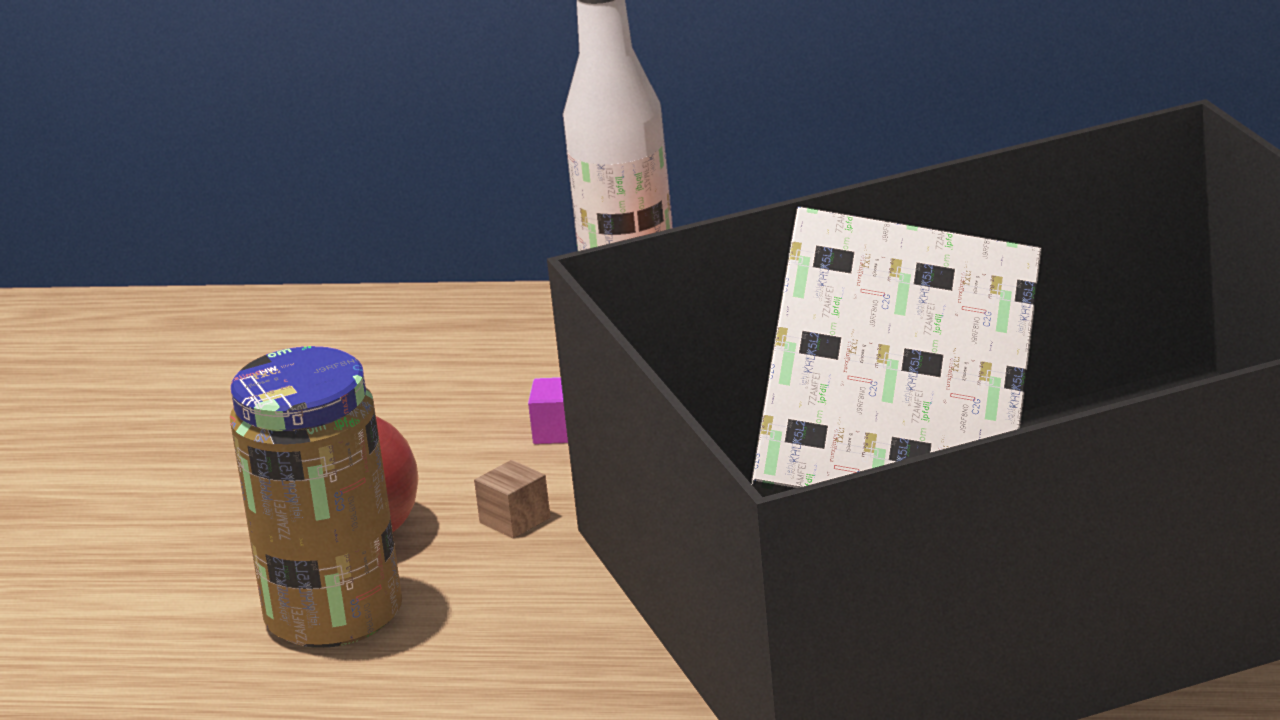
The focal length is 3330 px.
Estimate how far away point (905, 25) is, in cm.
228.1
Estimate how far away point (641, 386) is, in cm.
167.4
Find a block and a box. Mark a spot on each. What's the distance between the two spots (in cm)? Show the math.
Block: pixel (512, 498), depth ≈ 185.6 cm
Box: pixel (891, 347), depth ≈ 168.3 cm
Difference across the image ≈ 21.5 cm
Depth difference = 185.6 - 168.3 = 17.3 cm
Total distance = sqrt(difference across the image^2 + depth difference^2) = sqrt(21.5^2 + 17.3^2) = 27.6 cm
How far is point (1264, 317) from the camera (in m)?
1.884
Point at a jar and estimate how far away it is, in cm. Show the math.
Position in the image: (315, 496)
Edge pixels: (291, 348), (340, 645)
Size in pixels = sqrt((340 - 291)^2 + (645 - 348)^2) = 301 px
True size ≈ 16.1 cm
Depth = focal length * true size / size in pixels = 3330 * 16.1 / 301 = 178.1 cm
